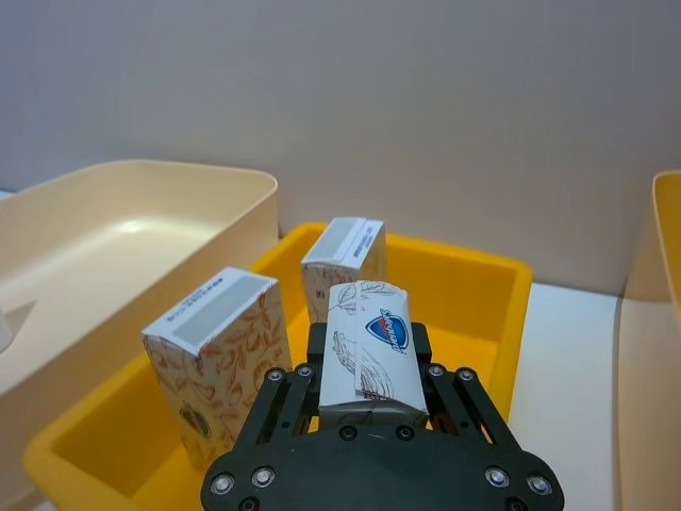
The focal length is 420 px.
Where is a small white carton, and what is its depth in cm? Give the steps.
Pixel: (369, 369)
Opposite edges: (325, 355), (414, 352)
Span in the image = sqrt((414 - 325)^2 + (355 - 352)^2) = 89 px
Physical span ≈ 3.2 cm
Distance = focal length * physical span / span in the image = 420 * 3.2 / 89 = 15.1 cm
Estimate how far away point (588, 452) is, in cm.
23.9
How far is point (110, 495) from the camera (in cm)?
15.2
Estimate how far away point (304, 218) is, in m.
0.463
